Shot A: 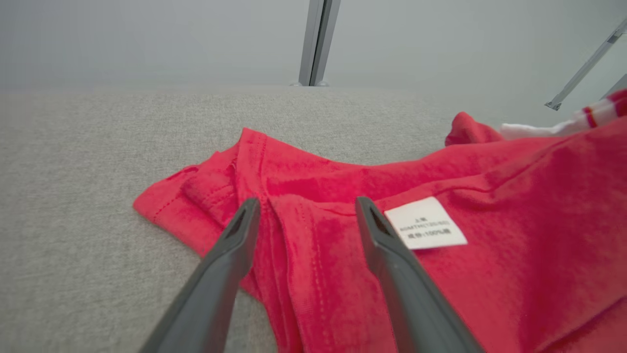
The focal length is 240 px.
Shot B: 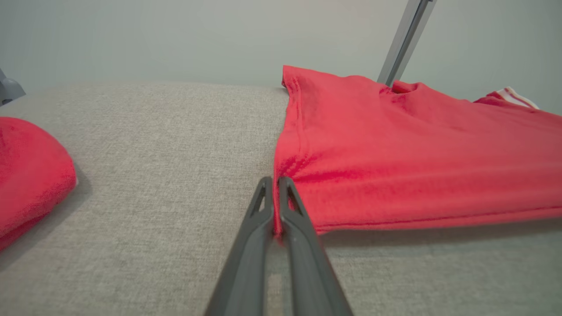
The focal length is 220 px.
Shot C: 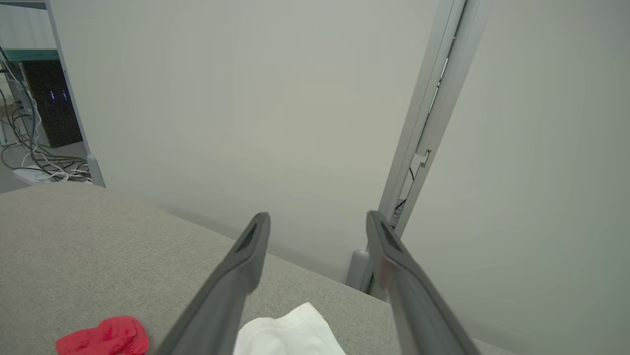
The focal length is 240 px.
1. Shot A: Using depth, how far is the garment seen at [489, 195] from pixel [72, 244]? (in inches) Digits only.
7.7
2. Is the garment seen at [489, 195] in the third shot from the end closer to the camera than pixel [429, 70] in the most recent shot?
yep
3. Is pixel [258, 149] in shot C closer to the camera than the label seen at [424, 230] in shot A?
nope
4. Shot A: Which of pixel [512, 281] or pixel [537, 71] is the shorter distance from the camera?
pixel [512, 281]
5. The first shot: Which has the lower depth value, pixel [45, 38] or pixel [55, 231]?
pixel [55, 231]
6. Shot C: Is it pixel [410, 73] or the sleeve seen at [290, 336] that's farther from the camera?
pixel [410, 73]
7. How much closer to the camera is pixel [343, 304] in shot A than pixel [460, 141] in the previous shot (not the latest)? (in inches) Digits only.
3.1
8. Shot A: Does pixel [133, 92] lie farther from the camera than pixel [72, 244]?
yep
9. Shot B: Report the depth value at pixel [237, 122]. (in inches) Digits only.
8.0
